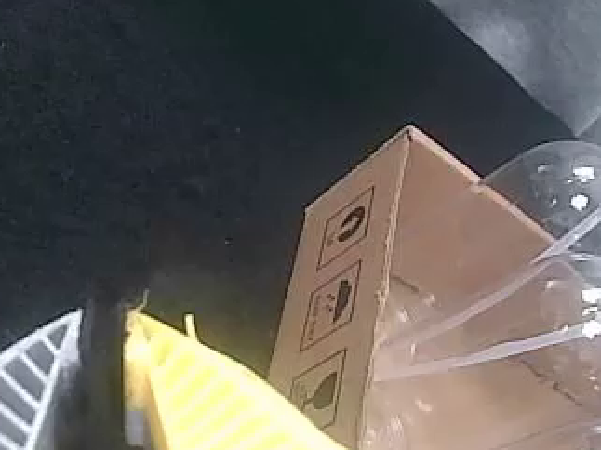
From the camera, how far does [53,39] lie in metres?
0.259

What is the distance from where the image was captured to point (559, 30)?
41.1 centimetres

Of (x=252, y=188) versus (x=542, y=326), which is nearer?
(x=542, y=326)

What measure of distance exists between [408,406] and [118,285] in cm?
10.2

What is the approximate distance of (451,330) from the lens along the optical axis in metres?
0.272

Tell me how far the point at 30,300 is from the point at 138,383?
0.315ft

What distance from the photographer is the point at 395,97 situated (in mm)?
374

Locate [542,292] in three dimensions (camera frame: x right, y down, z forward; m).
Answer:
(0.061, 0.017, 0.226)

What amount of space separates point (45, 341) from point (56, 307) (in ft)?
0.302

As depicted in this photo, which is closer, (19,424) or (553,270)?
(19,424)

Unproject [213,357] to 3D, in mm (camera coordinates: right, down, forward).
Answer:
(-13, 20, 127)

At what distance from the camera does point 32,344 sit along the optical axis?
0.124 metres

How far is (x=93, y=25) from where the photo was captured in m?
0.275

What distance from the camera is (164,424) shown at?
0.112 meters

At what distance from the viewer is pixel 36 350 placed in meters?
0.123

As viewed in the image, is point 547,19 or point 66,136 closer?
point 66,136

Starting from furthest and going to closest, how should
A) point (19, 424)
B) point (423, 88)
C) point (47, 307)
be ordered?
point (423, 88) → point (47, 307) → point (19, 424)

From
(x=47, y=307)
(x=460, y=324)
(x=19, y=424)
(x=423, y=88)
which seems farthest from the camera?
(x=423, y=88)

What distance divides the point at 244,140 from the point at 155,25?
0.171 feet

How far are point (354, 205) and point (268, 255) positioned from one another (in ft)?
0.111

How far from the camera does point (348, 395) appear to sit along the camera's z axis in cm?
20.4

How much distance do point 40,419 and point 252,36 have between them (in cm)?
24.4

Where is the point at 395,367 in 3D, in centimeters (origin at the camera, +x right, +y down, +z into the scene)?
(3.0, 4.5, 27.4)
